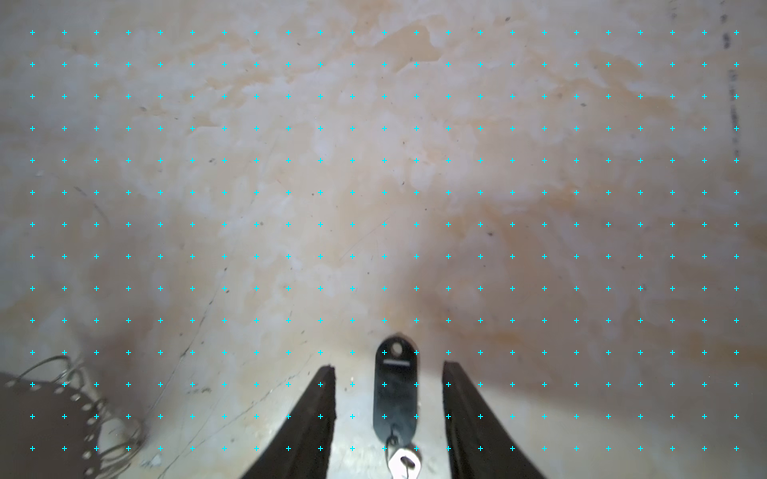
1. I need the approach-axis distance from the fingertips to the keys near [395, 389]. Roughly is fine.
1 in
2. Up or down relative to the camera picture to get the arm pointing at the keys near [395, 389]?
down
